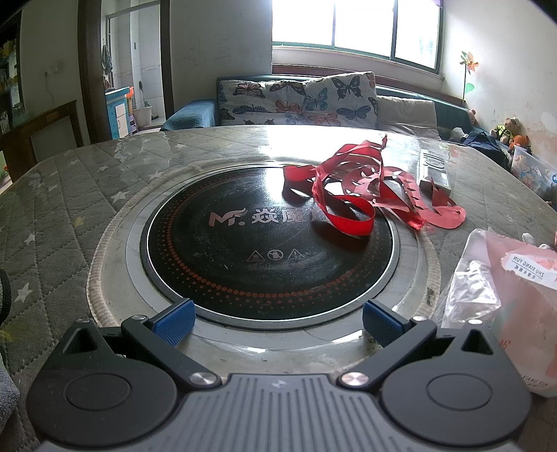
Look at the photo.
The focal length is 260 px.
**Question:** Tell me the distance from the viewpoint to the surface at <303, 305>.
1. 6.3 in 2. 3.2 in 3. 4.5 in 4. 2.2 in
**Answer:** 1

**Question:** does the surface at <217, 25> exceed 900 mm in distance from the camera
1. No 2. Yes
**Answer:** 2

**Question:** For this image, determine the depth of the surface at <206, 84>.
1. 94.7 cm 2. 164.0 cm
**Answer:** 2

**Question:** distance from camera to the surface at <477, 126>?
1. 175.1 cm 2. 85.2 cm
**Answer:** 1

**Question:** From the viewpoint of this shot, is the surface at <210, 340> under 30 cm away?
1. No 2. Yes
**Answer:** 2

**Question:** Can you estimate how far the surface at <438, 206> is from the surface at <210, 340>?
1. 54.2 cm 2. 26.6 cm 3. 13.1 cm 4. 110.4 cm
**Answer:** 2

